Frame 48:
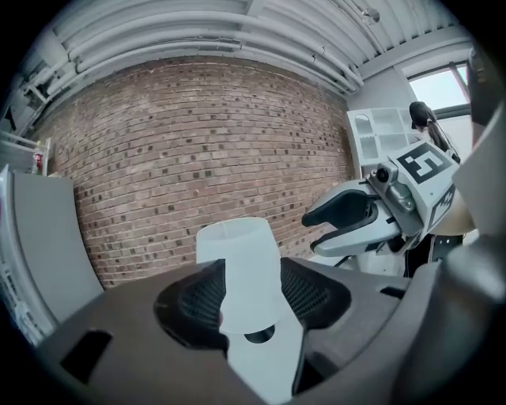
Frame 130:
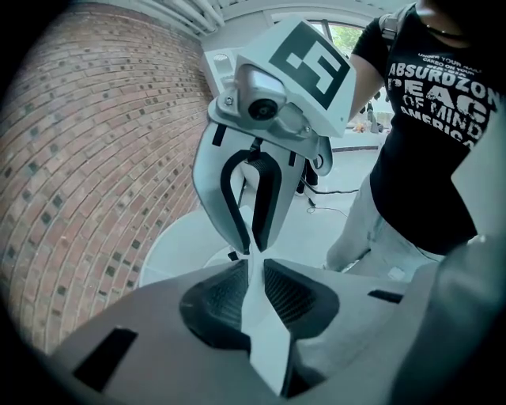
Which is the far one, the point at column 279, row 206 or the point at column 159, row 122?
Between the point at column 279, row 206 and the point at column 159, row 122, the one lying at greater depth is the point at column 159, row 122.
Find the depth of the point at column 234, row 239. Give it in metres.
The estimated depth of the point at column 234, row 239 from the camera is 0.120 metres.
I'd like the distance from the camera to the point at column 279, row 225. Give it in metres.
From the viewpoint of this photo, the point at column 279, row 225 is 0.134 metres away.
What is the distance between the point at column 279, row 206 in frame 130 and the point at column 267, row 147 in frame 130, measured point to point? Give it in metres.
The point at column 279, row 206 in frame 130 and the point at column 267, row 147 in frame 130 are 0.064 metres apart.
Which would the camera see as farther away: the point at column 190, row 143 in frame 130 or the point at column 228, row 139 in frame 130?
When the point at column 190, row 143 in frame 130 and the point at column 228, row 139 in frame 130 are compared by camera distance, the farther is the point at column 190, row 143 in frame 130.
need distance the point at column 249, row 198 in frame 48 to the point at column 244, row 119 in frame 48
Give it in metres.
The distance separating the point at column 249, row 198 in frame 48 and the point at column 244, row 119 in frame 48 is roughly 0.620 metres.
